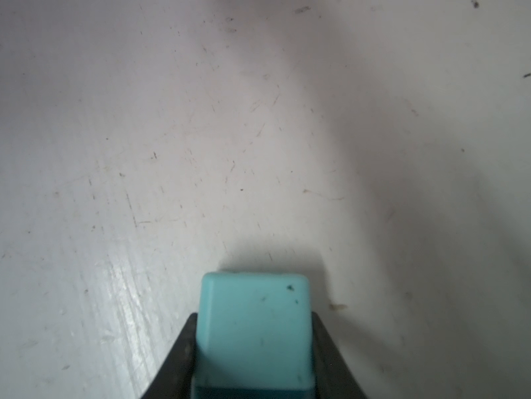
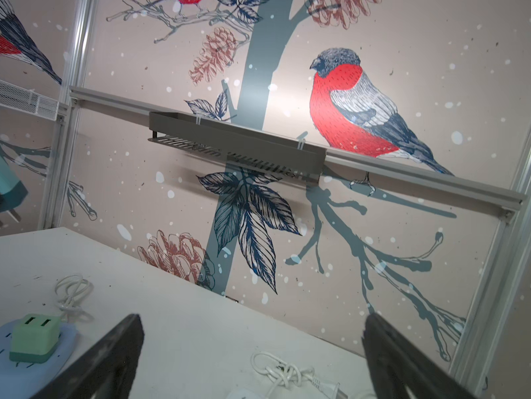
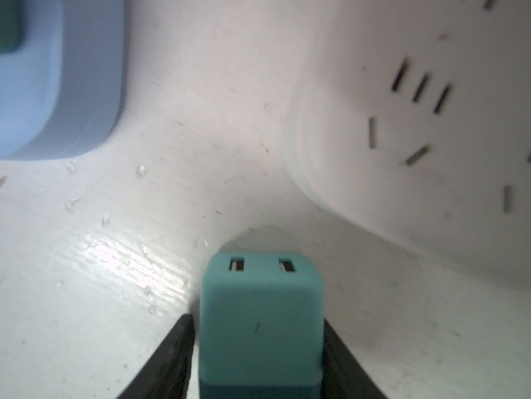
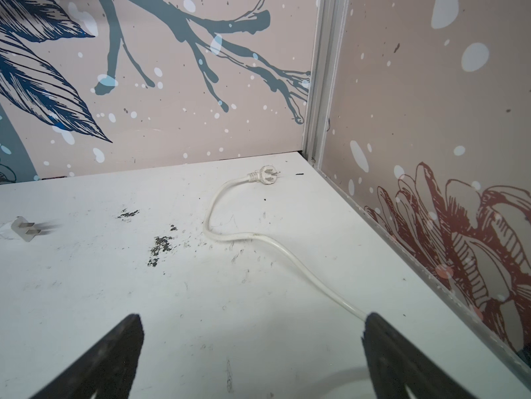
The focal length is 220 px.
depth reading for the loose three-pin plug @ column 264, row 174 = 389mm
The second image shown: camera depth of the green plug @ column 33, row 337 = 263mm
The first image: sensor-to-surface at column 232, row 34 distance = 132mm
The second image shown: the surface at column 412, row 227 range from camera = 549mm
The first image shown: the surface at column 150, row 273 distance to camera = 101mm
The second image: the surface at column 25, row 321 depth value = 268mm
